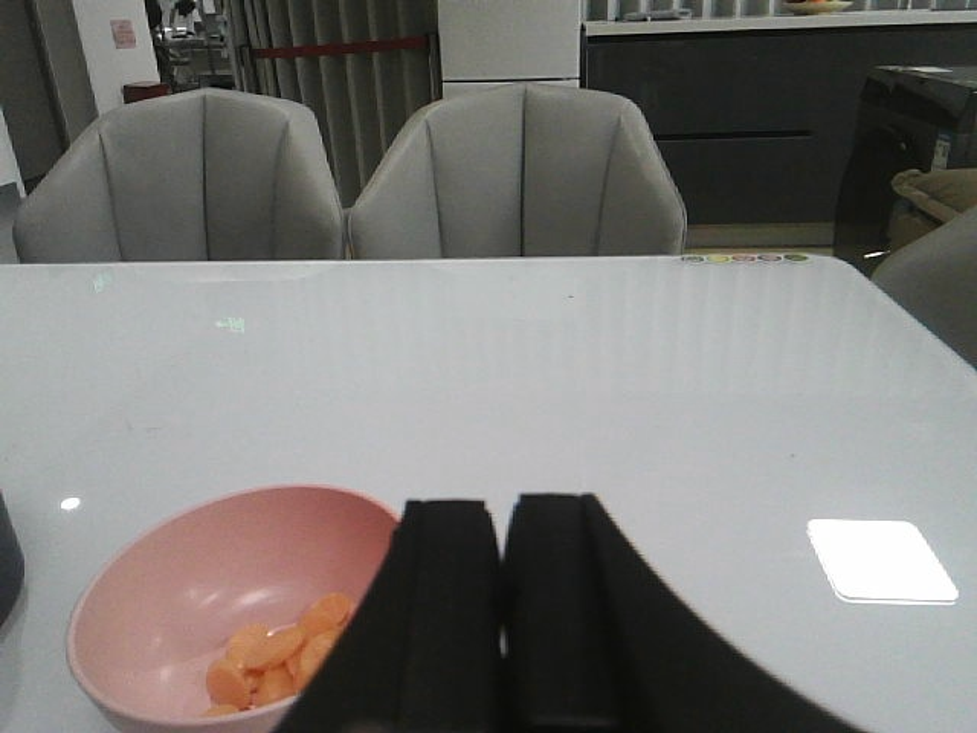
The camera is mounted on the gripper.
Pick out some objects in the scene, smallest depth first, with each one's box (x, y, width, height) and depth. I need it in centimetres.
orange carrot slice: [206, 658, 44, 52]; 30.8 cm
orange carrot slice: [253, 664, 42, 43]; 31.0 cm
orange carrot slice: [295, 634, 39, 56]; 31.7 cm
pink bowl: [67, 486, 330, 247]; 31.7 cm
orange carrot slice: [244, 626, 61, 44]; 31.8 cm
orange carrot slice: [226, 623, 44, 44]; 32.4 cm
orange carrot slice: [299, 593, 54, 44]; 34.4 cm
white square coaster: [808, 519, 151, 86]; 38.7 cm
gray upholstered chair: [872, 208, 105, 158]; 71.5 cm
gray upholstered chair: [348, 84, 337, 174]; 114.7 cm
gray upholstered chair: [14, 89, 329, 174]; 118.6 cm

